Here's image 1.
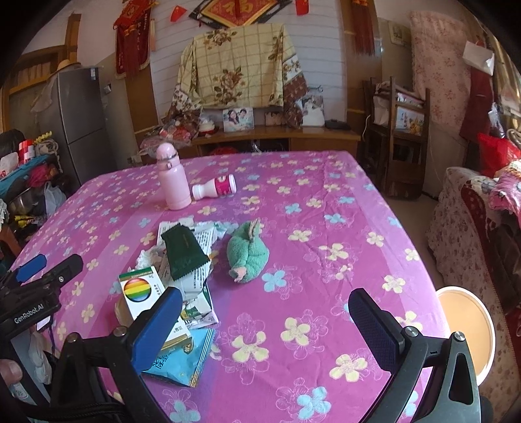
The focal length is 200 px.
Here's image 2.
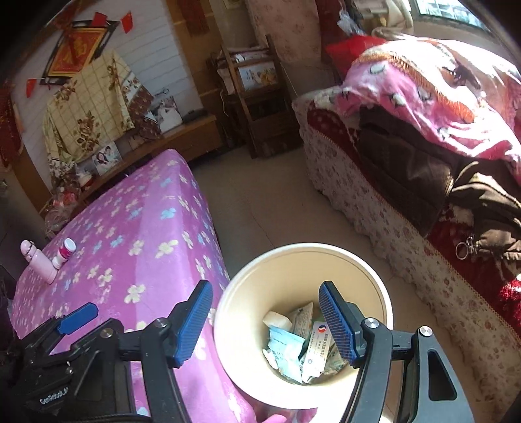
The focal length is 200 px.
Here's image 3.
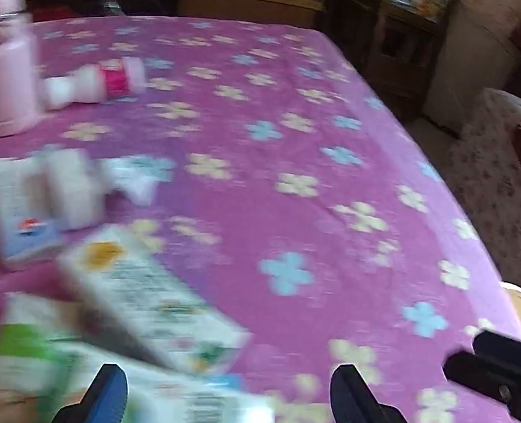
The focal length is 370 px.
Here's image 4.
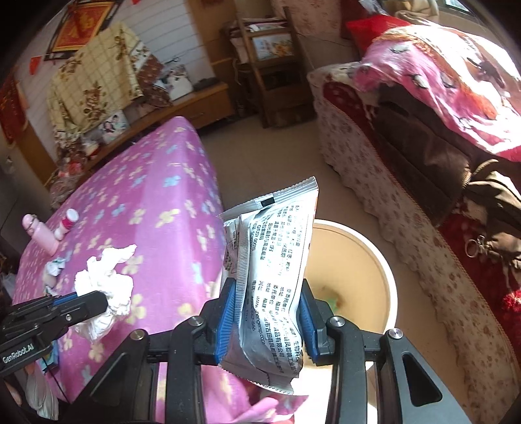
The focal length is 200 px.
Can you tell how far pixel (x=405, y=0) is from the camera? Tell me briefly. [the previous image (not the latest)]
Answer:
The depth is 127.1 cm.
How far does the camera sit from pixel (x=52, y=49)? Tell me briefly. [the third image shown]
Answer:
50.2 cm.
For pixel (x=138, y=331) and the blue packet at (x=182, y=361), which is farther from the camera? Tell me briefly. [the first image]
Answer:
The blue packet at (x=182, y=361) is further away.
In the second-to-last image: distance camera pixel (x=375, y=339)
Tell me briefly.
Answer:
I'd estimate 26.6 cm.
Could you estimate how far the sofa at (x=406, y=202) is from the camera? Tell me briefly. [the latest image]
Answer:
The sofa at (x=406, y=202) sits about 40.8 cm away.
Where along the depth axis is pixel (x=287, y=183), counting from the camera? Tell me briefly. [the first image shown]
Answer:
Maybe 54.1 cm.
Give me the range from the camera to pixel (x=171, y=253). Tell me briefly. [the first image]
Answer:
Approximately 23.3 cm.
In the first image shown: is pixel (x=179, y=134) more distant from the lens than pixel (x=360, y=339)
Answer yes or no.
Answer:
yes
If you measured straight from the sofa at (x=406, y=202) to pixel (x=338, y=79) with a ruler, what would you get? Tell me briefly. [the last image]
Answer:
About 39.9 cm, straight-line.
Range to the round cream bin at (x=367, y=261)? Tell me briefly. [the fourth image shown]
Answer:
I'd say 27.4 cm.
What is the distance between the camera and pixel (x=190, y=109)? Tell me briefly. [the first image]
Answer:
That's 133.3 cm.
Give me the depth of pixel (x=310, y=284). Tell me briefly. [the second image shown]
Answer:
40.4 cm or so.
